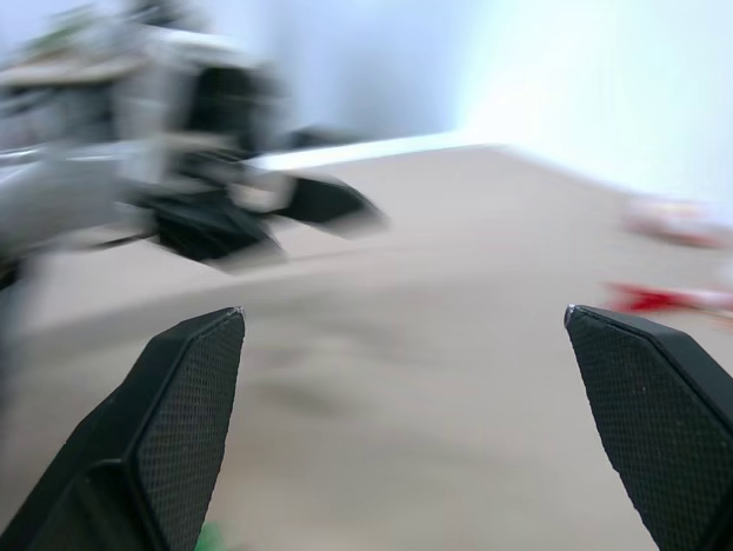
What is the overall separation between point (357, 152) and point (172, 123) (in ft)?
2.035

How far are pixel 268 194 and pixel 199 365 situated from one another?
23.0 cm

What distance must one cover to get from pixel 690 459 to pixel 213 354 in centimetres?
7.6

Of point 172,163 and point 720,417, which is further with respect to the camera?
point 172,163

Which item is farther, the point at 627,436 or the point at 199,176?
the point at 199,176

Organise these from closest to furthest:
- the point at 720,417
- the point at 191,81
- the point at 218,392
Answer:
the point at 720,417 < the point at 218,392 < the point at 191,81

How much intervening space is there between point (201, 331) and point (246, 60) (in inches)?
8.71

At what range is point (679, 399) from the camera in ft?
0.220

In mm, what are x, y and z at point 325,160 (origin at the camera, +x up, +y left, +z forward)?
(200, 71, 808)

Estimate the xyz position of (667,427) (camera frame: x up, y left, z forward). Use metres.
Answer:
(-0.023, -0.045, 0.069)

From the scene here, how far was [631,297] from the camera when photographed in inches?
16.29

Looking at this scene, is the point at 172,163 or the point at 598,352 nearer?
the point at 598,352

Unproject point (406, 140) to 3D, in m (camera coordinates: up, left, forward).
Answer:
(0.262, -0.078, 0.903)

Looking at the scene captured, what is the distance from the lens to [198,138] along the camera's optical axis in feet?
0.822

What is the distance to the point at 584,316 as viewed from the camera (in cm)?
9.3

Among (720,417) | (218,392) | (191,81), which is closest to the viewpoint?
(720,417)

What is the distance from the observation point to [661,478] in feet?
0.233

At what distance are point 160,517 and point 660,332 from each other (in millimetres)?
81

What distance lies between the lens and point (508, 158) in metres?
0.825

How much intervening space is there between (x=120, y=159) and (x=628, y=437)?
0.970ft

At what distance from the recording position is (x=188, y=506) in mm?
70

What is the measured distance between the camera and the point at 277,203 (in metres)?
0.300

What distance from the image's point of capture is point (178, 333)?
0.257 ft
